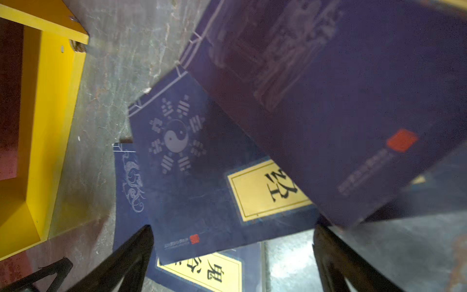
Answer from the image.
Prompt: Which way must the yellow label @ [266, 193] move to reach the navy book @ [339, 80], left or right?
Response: right

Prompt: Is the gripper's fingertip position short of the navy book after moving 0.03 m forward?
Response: no

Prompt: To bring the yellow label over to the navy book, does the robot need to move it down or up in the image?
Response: up

